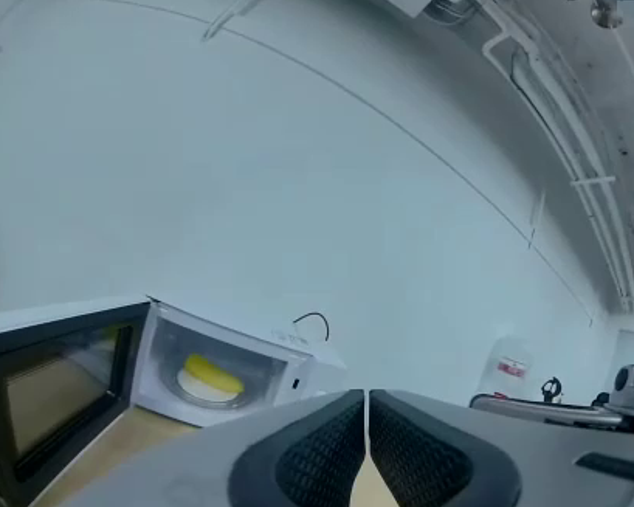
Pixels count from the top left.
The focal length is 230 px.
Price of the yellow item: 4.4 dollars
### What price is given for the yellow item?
4.4 dollars

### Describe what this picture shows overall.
A gripper with two dark fingers points into a room with a large pale wall, with pipes running along the ceiling at the upper right. At the lower left, a white microwave stands with its door open and a yellow item on a white dish inside. At the lower right are a translucent container with a red and white label and some other equipment.

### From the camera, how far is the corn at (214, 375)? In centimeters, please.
48.3

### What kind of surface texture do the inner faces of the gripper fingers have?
They have a dark, finely textured surface with a grid-like pattern.

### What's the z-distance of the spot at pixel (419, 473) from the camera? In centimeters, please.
5.6

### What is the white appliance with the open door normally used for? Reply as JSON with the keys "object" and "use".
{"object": "microwave", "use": "heating or cooking food"}

